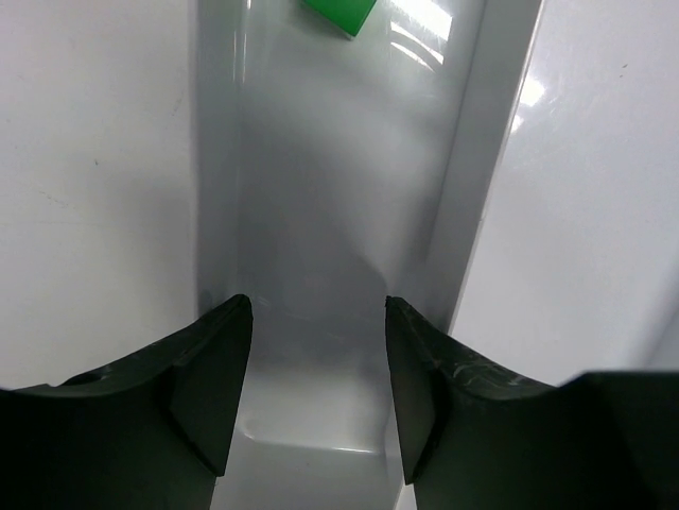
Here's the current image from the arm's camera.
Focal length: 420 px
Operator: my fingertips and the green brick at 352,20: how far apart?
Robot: about 3.5 inches
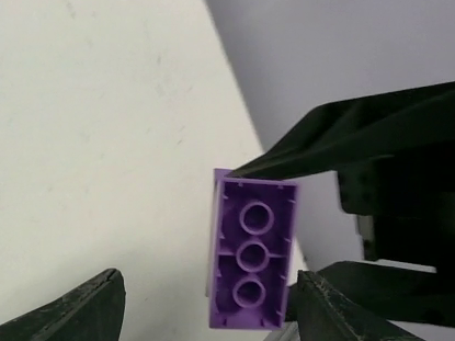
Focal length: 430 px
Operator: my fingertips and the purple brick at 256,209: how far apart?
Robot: about 1.6 inches
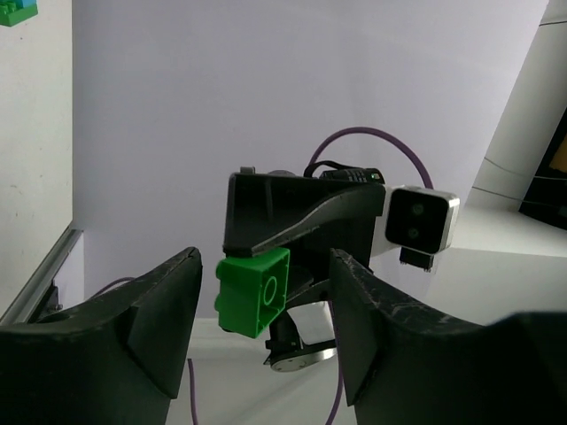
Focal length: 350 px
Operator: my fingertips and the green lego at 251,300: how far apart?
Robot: about 0.8 inches
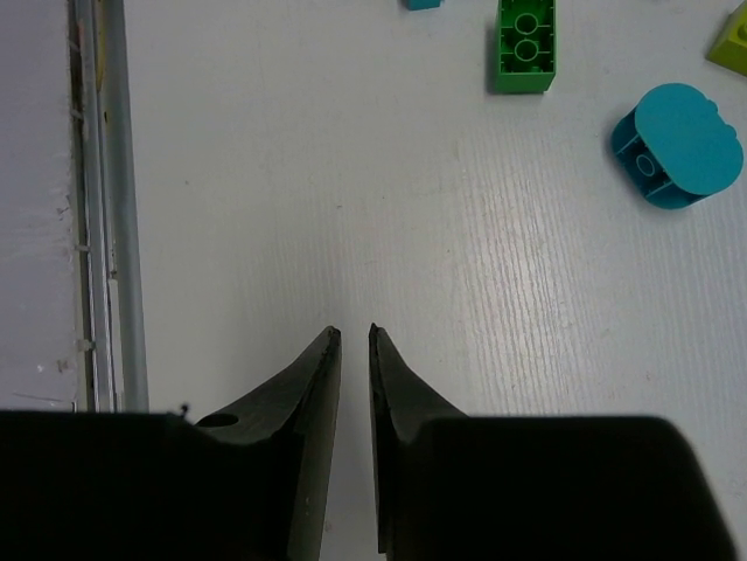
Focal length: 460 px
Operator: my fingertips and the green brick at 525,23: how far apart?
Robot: about 8.9 inches
